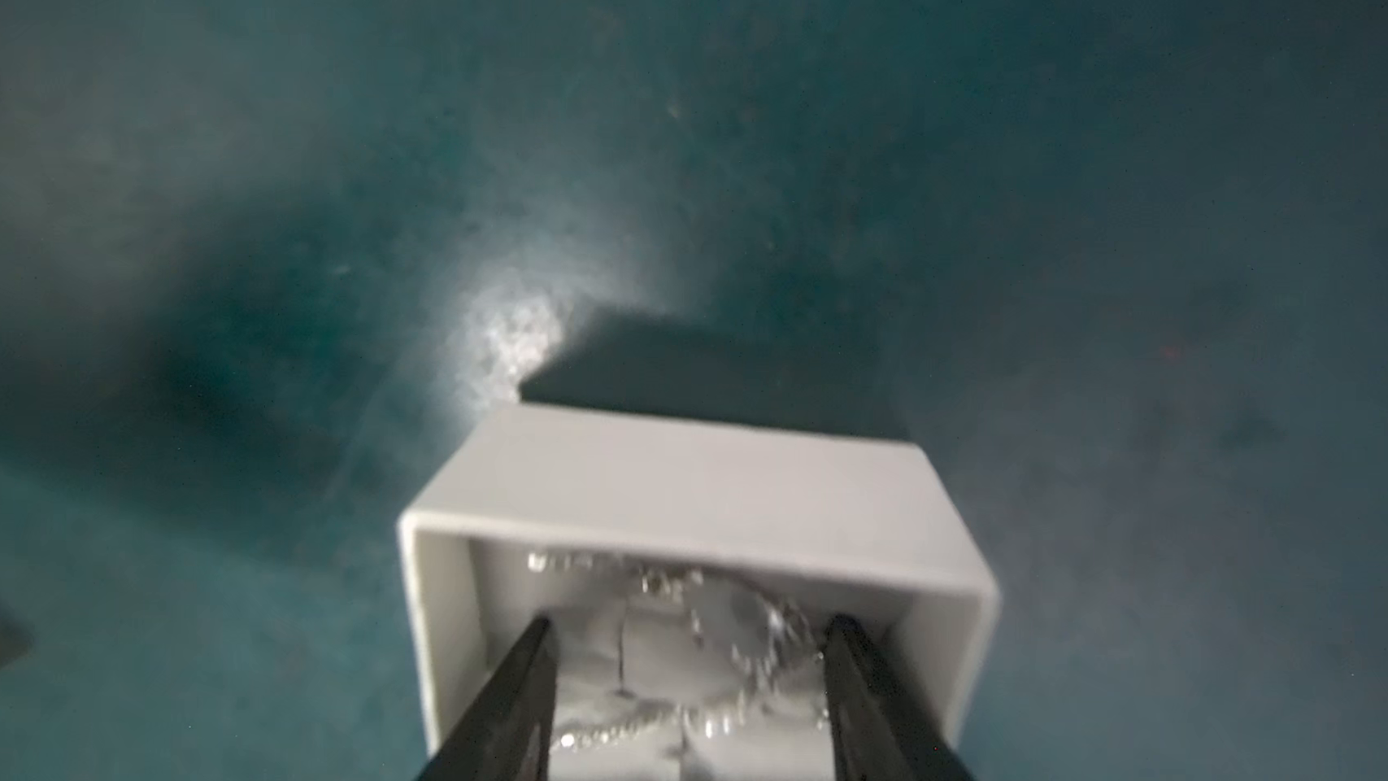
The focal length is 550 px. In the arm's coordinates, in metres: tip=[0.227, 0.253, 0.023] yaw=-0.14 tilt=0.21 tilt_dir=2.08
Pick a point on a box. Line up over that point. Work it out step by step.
Box: at (830, 516)
Going straight down, the gripper lands at: (682, 653)
Offset right in the image: about 0.021 m
Offset up in the image: about 0.032 m
Image right, in the arm's axes = (cos(yaw), sin(yaw)) = (cos(-0.14), sin(-0.14)) = (0.990, -0.140)
Image up, in the arm's axes = (-sin(yaw), cos(yaw)) = (0.140, 0.990)
Move = offset right * image right + offset up * image up = 0.021 * (0.990, -0.140) + 0.032 * (0.140, 0.990) = (0.025, 0.029) m
Target = tip + move = (0.227, 0.253) + (0.025, 0.029) = (0.252, 0.282) m
Distance to move = sqrt(0.025^2 + 0.029^2) = 0.038 m
Lined up before moving (within 0.02 m)? 0.038 >= 0.02, so no
